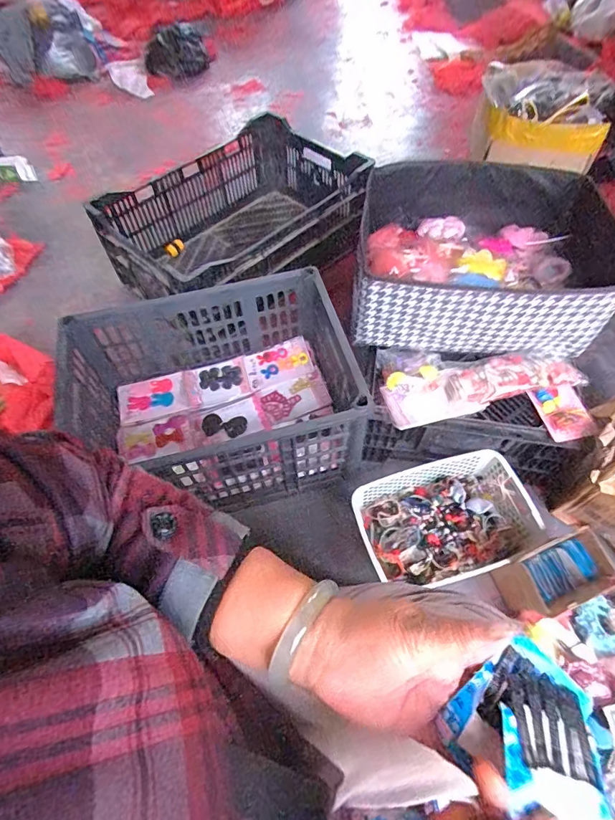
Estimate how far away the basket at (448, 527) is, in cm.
76.7
